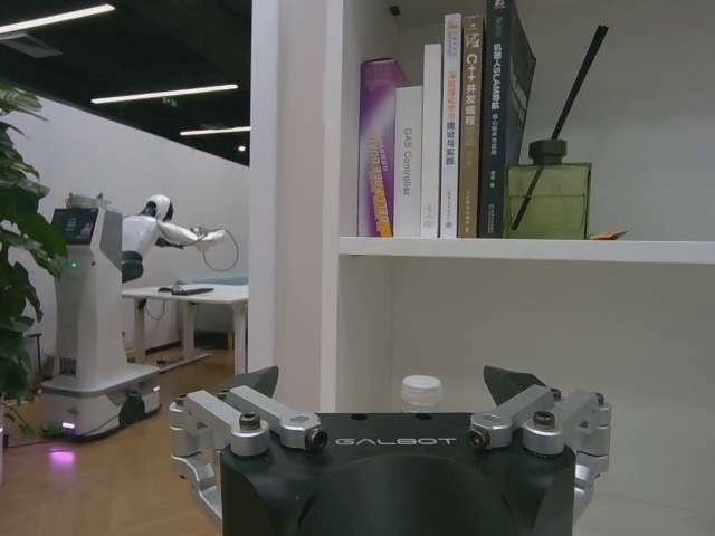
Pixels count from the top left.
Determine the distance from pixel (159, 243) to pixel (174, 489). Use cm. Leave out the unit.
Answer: 160
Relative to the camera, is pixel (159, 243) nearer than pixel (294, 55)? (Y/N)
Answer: N.
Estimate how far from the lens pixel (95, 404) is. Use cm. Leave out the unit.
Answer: 228
